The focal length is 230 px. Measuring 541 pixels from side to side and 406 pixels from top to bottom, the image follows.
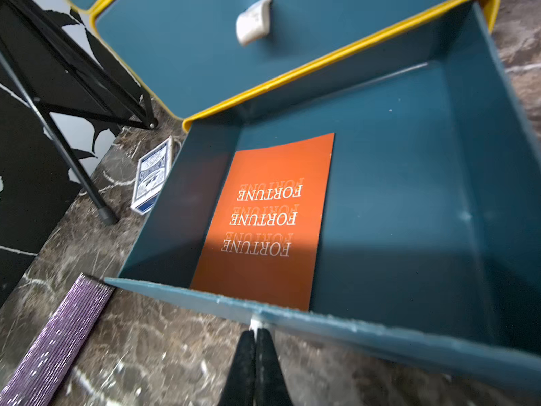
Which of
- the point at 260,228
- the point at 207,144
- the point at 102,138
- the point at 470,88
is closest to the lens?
the point at 470,88

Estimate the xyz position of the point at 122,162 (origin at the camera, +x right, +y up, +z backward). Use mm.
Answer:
(-276, 70, -403)

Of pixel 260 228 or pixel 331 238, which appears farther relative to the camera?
pixel 260 228

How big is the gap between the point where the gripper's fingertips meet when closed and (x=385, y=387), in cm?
7.3

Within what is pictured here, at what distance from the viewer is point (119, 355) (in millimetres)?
196

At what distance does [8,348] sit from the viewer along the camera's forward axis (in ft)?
0.942

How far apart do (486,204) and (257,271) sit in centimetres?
12.5

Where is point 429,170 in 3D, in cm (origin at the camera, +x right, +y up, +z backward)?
(8.7, 1.7, -13.4)

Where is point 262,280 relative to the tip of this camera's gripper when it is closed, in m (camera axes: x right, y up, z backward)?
(0.001, 0.003, -0.062)

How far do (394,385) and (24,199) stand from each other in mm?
612

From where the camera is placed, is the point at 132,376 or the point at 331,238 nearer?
the point at 331,238

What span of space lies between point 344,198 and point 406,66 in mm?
96

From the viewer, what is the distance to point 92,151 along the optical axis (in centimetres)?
49.0

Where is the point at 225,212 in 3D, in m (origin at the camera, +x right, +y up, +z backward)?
(-0.040, -0.008, -0.196)

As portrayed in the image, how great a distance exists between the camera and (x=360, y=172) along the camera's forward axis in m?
0.154

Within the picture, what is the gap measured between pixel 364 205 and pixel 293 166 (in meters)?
0.061

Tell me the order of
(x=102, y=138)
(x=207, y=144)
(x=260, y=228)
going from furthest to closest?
(x=102, y=138), (x=207, y=144), (x=260, y=228)

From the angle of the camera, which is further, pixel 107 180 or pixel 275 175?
pixel 107 180

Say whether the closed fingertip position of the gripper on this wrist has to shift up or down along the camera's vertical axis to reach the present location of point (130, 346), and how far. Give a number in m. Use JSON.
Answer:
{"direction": "down", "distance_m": 0.070}

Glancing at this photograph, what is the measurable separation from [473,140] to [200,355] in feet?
0.673

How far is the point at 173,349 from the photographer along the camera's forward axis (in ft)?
0.573

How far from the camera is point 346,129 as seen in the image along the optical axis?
0.173 metres

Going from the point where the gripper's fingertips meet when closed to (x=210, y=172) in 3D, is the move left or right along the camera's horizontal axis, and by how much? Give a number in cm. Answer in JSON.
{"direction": "left", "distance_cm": 4.7}

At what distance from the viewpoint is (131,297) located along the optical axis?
8.82 inches

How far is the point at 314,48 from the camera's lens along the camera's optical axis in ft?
0.420

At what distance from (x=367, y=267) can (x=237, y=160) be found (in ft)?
0.460

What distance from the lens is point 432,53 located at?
0.514 ft
